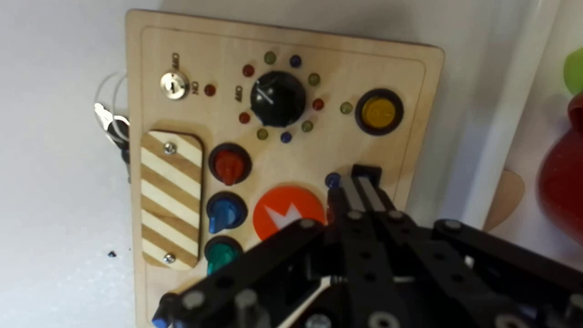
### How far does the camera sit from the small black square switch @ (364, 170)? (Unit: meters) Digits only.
0.171

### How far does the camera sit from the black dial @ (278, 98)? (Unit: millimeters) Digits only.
154

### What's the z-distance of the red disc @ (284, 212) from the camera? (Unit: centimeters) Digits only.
18.1

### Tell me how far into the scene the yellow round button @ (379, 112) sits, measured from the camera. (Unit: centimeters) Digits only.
16.1

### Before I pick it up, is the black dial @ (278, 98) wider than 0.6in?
yes

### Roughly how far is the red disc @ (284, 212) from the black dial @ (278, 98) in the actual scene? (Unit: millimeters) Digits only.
62

